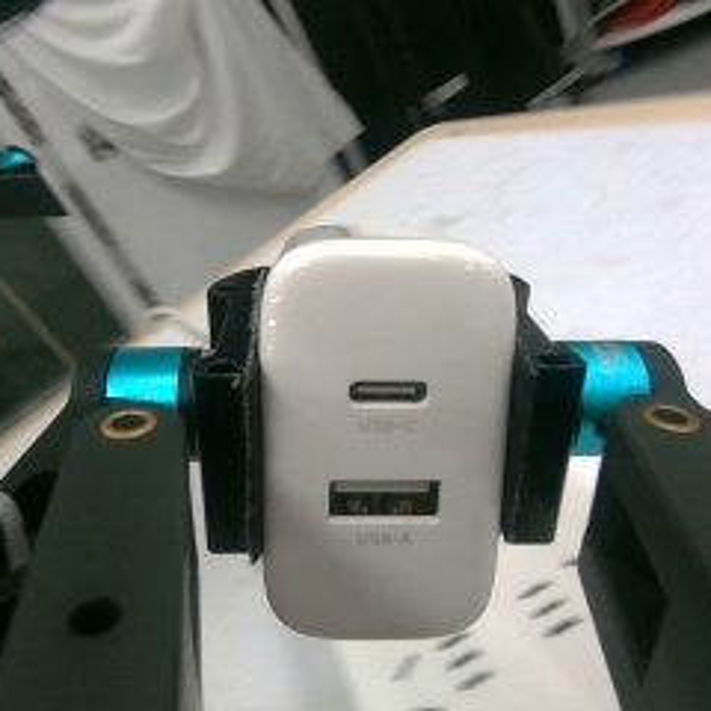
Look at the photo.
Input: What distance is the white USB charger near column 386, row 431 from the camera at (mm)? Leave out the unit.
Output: 90
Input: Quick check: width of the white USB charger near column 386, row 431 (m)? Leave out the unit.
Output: 0.034
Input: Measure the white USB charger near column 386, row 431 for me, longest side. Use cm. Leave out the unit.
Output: 5.8
